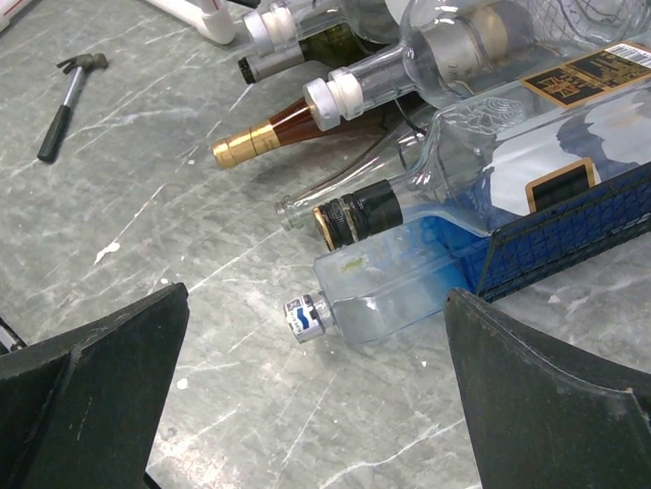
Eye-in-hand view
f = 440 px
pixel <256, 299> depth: 422 mm
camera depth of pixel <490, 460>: 104 mm
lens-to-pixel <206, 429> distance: 383 mm
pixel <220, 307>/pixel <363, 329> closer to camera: Pixel <363, 329>
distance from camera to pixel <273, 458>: 363 mm
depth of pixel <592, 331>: 354 mm
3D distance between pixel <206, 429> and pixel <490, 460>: 331 mm
